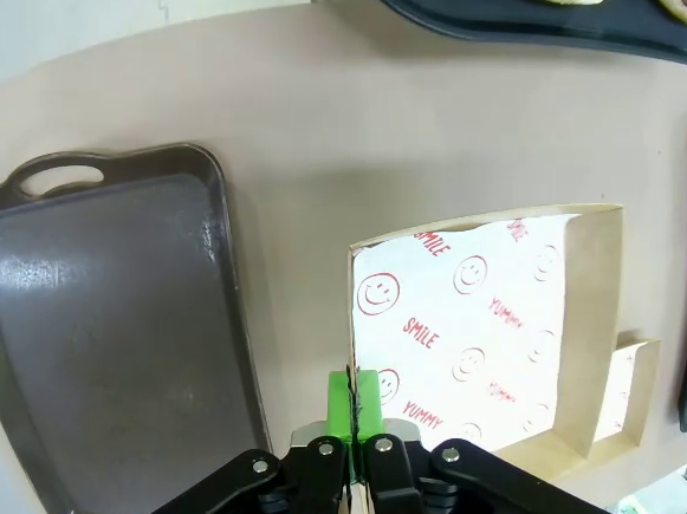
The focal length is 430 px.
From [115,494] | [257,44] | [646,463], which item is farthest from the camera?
[646,463]

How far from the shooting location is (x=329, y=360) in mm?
351

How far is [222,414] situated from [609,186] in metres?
0.411

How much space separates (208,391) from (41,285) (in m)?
0.180

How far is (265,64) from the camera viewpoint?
0.991ft

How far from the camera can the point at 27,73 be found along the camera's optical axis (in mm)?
279

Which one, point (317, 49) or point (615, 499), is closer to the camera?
point (317, 49)

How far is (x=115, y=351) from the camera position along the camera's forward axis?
329mm

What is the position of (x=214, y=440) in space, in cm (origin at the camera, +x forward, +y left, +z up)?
(35.3, 11.8, -16.6)

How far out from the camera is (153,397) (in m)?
0.340

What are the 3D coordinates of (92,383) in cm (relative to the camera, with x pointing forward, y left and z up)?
(33.4, 23.0, -11.5)

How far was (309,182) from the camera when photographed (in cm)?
32.3

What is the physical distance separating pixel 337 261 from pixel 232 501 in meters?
0.258

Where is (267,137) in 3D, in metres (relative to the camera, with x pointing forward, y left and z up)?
(0.313, 0.057, 0.091)

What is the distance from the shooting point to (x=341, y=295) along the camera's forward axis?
1.121 feet

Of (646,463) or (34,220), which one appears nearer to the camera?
(34,220)

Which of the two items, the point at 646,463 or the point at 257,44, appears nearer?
the point at 257,44

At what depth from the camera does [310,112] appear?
1.026 ft

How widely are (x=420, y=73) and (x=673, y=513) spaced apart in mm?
854

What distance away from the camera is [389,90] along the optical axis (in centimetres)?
31.4

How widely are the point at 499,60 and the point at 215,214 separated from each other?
0.262m

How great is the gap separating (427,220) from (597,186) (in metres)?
0.171

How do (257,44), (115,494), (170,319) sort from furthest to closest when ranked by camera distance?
(115,494)
(170,319)
(257,44)
